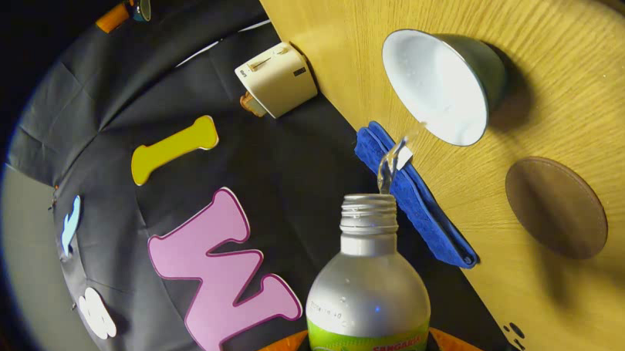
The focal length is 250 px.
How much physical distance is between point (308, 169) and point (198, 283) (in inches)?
15.88

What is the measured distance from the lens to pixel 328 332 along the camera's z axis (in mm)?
84

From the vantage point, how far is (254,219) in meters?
0.530

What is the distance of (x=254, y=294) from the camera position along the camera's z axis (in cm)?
46.1

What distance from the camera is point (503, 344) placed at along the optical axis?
0.317 metres

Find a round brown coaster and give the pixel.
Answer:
[556,207]

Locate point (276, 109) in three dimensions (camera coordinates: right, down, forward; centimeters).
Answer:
(-9.8, -19.6, 62.0)

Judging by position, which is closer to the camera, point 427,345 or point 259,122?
point 427,345

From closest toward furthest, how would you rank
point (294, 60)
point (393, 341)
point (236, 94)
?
1. point (393, 341)
2. point (294, 60)
3. point (236, 94)

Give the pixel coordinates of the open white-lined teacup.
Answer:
(442,86)

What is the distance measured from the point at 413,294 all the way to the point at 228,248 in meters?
0.497

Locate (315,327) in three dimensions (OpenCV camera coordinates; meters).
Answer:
(-0.002, 0.075, 0.091)

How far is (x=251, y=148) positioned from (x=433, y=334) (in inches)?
22.82

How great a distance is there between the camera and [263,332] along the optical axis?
16.86 inches

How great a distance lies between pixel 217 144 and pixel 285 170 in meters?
0.219

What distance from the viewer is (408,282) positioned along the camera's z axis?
91 mm

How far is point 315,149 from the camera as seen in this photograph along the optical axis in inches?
22.70

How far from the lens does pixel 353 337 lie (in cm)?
7.7

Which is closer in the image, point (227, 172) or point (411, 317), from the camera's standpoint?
point (411, 317)
